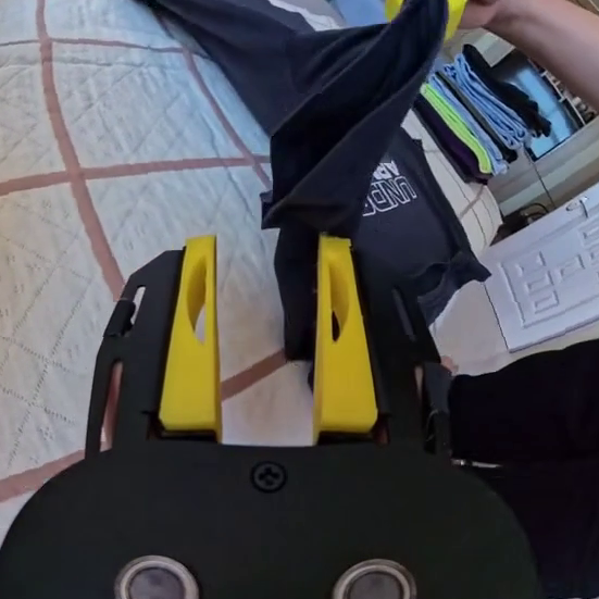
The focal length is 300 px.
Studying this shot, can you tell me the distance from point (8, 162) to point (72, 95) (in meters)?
0.12

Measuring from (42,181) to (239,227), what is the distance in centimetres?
20.1

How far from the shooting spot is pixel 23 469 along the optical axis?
0.13m

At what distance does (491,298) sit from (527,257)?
0.55 meters

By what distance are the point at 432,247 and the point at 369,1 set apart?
9.198 feet

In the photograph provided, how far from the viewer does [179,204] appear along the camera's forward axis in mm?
272

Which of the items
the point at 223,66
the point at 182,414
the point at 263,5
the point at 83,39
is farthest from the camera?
the point at 263,5

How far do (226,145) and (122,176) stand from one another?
0.474ft

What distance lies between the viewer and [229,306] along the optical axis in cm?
27.1

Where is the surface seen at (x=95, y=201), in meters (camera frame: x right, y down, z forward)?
(-0.181, -0.081, 0.220)

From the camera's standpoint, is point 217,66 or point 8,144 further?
point 217,66

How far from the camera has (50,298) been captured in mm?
178

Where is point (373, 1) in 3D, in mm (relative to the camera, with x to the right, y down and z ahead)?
(779, -2543, 1808)

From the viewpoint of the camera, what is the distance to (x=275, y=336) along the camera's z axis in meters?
0.29

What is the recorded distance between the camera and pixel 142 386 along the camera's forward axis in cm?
6.8

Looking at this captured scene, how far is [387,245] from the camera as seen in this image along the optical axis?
0.47 m

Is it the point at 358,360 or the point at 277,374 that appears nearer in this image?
the point at 358,360

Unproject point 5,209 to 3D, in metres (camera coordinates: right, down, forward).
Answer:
(-0.241, -0.063, 0.167)

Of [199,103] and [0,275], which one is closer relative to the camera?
[0,275]

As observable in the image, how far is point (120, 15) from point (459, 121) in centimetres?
113.2

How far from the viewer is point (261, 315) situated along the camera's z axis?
0.29 meters

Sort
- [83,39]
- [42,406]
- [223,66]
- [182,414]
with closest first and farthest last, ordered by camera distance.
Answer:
[182,414] → [42,406] → [83,39] → [223,66]

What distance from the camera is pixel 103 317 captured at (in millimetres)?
200
